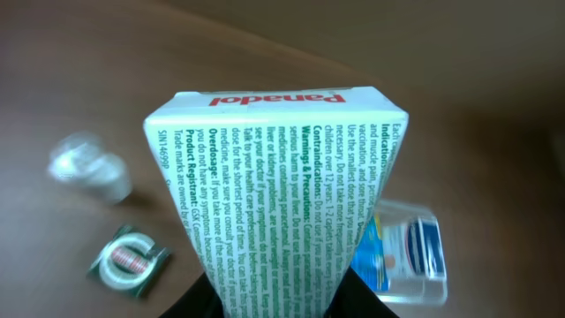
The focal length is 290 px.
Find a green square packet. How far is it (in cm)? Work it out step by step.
Position in the image: (126, 266)
Edge pixels: (104, 246), (153, 278)
Span in pixels = sqrt((153 - 104)^2 + (278 - 246)^2) = 59 px
Real span: about 6.6 cm
Depth = focal length * real span / span in pixels = 290 * 6.6 / 59 = 32.4 cm
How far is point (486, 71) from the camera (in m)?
0.63
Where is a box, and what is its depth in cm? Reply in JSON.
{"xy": [275, 158], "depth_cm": 5.7}
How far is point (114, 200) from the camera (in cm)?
35.8
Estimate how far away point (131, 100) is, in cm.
42.8
